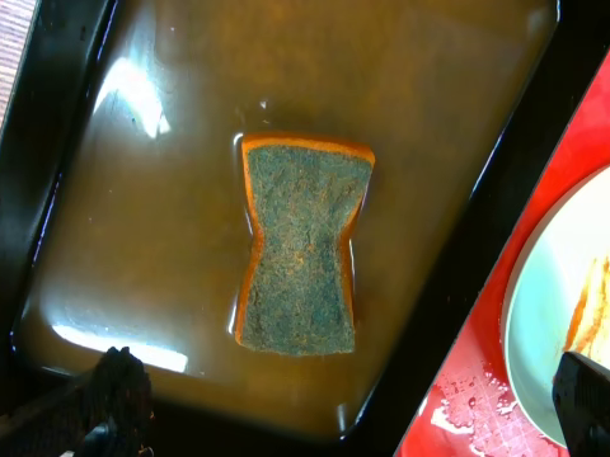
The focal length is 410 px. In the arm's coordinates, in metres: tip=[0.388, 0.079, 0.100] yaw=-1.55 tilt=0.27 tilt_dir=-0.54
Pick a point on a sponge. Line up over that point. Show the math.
Sponge: pixel (301, 248)
Going straight down, the gripper lands at: (321, 266)
Offset right in the image ≈ -0.008 m
Offset up in the image ≈ 0.008 m
Image right, in the arm's axes = (cos(yaw), sin(yaw)) = (cos(-1.55), sin(-1.55)) = (0.021, -1.000)
Image up, in the arm's axes = (-sin(yaw), cos(yaw)) = (1.000, 0.021)
Move = offset right * image right + offset up * image up = -0.008 * (0.021, -1.000) + 0.008 * (1.000, 0.021) = (0.008, 0.008) m
New position = tip + move = (0.388, 0.079) + (0.008, 0.008) = (0.396, 0.087) m
Distance to move = sqrt(0.008^2 + 0.008^2) = 0.011 m
Lined up to begin with (within 0.02 m)? 0.011 < 0.02, so yes
